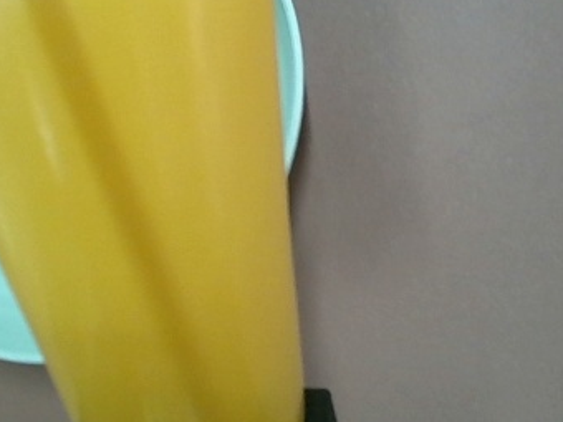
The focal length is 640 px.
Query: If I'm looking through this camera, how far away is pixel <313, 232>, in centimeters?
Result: 23.9 cm from the camera.
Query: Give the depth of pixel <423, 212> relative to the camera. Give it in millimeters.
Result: Somewhere near 232 mm.
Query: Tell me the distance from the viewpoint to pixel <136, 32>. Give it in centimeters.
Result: About 6.0 cm.
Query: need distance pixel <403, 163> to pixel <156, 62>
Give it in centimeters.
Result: About 18.1 cm apart.
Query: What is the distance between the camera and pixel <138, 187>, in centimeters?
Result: Roughly 6.8 cm from the viewpoint.
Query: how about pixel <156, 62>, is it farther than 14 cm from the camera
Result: no
